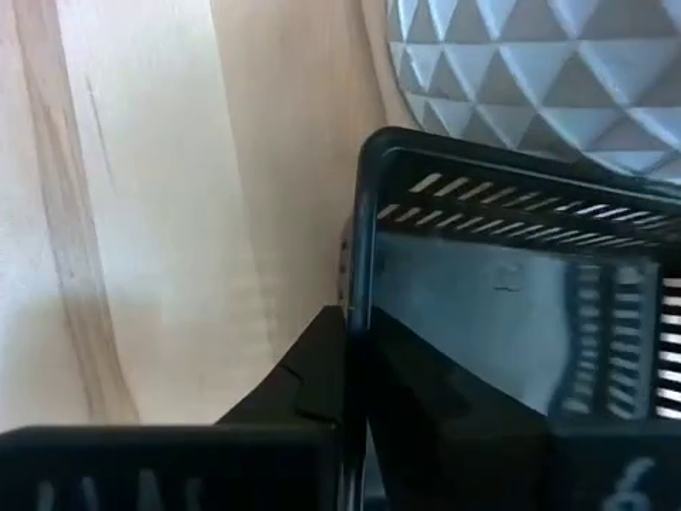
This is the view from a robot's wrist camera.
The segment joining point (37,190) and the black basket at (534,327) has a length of 17.7 cm.
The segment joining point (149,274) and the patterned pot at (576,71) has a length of 12.4 cm.
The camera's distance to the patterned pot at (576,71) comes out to 9.8 cm.
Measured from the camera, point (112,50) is 14.0 cm away.
